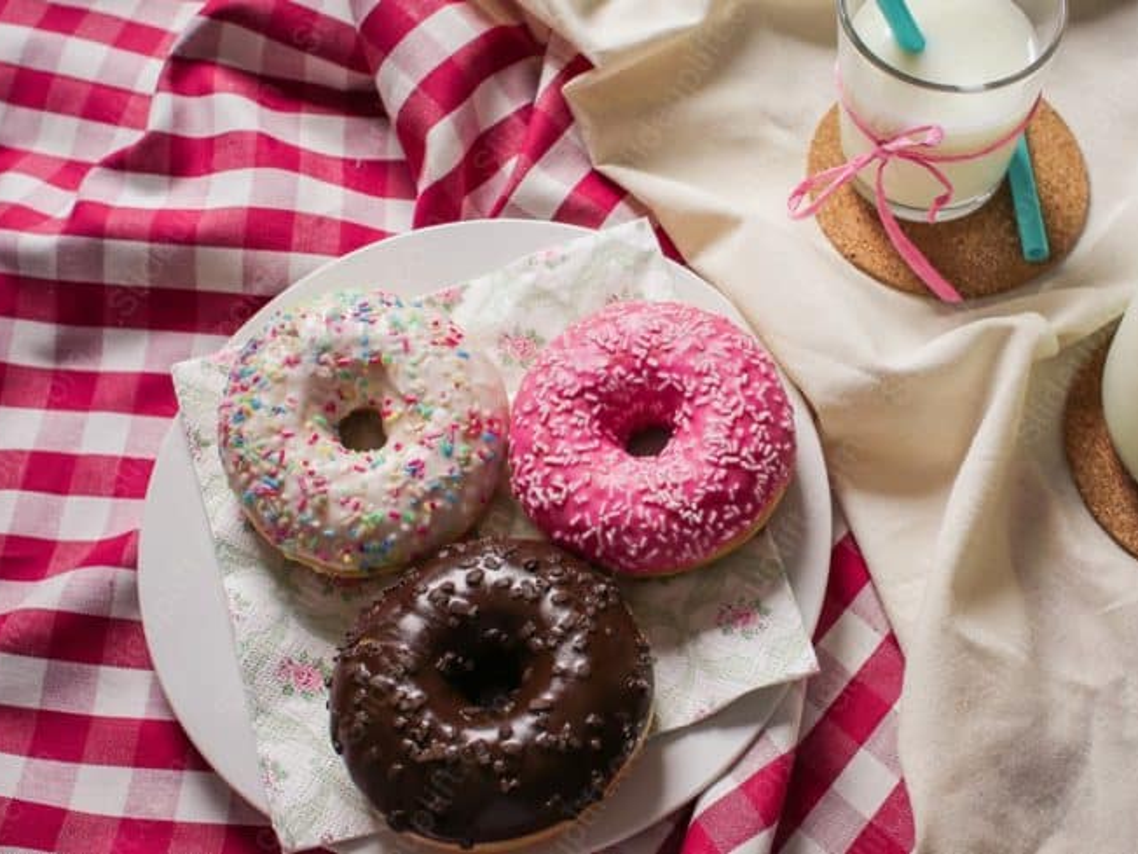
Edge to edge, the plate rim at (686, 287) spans 206 mm.
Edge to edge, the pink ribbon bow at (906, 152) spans 81 mm.
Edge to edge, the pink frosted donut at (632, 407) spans 87 mm.
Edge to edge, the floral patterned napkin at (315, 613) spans 163 mm.
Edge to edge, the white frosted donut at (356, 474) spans 87 mm.
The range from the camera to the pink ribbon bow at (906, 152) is 656 mm.
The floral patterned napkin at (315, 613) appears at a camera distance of 633 mm.
